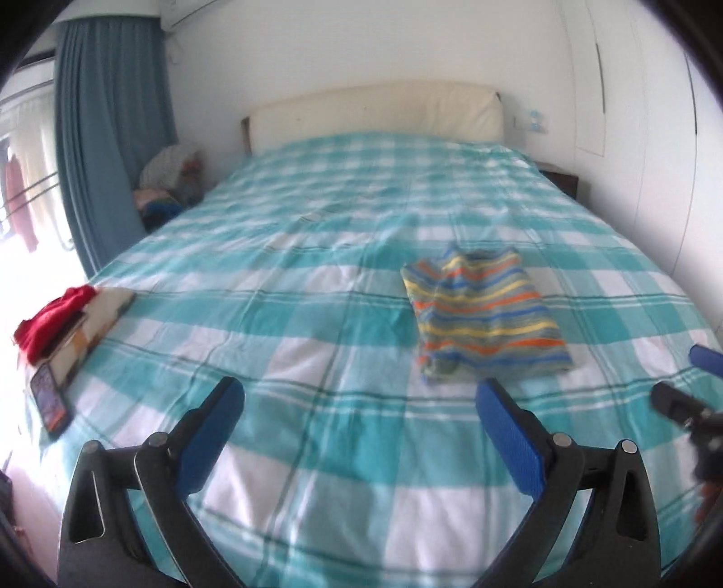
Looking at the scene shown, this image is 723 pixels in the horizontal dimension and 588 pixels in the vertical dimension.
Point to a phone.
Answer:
(50, 398)

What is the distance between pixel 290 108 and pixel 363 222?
1333mm

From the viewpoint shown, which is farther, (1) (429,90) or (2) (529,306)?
(1) (429,90)

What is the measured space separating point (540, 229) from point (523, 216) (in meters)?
0.085

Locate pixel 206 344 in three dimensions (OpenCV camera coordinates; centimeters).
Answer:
(-22.1, 6.6, 36.0)

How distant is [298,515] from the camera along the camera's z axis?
175mm

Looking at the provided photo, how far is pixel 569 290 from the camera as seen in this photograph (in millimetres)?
346

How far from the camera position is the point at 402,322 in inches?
13.96

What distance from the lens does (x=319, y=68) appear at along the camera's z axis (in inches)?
52.55

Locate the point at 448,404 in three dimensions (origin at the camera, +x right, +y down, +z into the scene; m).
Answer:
(0.087, 0.101, 0.247)

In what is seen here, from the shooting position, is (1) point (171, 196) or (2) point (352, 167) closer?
(2) point (352, 167)

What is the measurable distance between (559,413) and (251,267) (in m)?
0.557

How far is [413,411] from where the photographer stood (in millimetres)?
249

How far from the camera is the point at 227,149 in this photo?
1.742 metres

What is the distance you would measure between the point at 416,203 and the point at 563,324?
0.569 meters

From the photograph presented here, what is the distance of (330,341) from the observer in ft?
1.138

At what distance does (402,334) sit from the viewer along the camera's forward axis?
33.7 cm

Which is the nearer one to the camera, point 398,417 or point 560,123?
point 398,417
